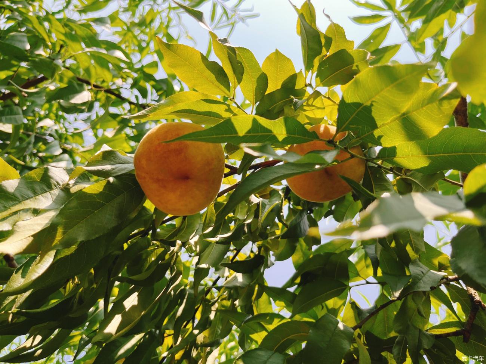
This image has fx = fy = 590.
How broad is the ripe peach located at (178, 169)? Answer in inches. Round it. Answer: I'd say 3 inches.
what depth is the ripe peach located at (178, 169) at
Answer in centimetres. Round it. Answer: The camera is 49 centimetres from the ripe peach located at (178, 169).
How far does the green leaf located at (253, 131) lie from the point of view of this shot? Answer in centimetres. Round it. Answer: 40 centimetres, roughly.
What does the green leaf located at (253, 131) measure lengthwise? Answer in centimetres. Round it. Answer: Somewhere around 10 centimetres.
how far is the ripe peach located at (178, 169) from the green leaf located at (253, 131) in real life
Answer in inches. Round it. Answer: Just about 4 inches.
